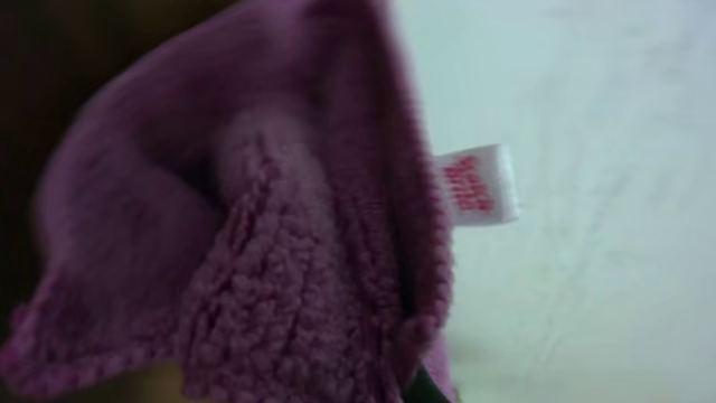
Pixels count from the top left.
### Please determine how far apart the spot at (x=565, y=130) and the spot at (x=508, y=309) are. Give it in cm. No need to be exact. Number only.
26

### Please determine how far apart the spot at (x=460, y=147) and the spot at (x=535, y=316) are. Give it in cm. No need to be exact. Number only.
26

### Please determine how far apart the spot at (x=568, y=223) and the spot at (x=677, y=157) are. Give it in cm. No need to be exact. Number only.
8

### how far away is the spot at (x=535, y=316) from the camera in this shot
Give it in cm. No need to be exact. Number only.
41

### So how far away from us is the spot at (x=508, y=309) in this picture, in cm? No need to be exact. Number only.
42

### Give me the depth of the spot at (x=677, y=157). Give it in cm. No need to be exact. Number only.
24

